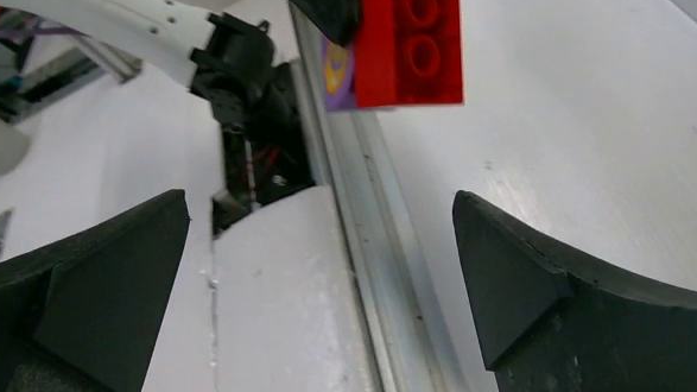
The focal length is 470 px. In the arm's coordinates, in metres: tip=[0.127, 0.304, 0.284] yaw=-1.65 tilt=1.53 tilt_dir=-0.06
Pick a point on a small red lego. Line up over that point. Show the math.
Small red lego: pixel (406, 43)
Where the gripper would land: (477, 369)
Offset right in the picture ~ 0.039 m (measured parallel to the ground, though from here the point appears left of the landing spot)
Offset up in the picture ~ 0.035 m
Picture right, in the arm's axes = (cos(yaw), sin(yaw)) = (cos(-1.65), sin(-1.65)) = (-0.079, -0.997)
Picture up, in the arm's axes = (-sin(yaw), cos(yaw)) = (0.997, -0.079)
Move = offset right * picture right + offset up * picture up = 0.039 * (-0.079, -0.997) + 0.035 * (0.997, -0.079) = (0.032, -0.042) m
New position = tip + move = (0.127, 0.304) + (0.032, -0.042) = (0.159, 0.262) m
Length of the move = sqrt(0.032**2 + (-0.042)**2) = 0.053 m
Lined up already (within 0.02 m)? 0.053 >= 0.02, so no
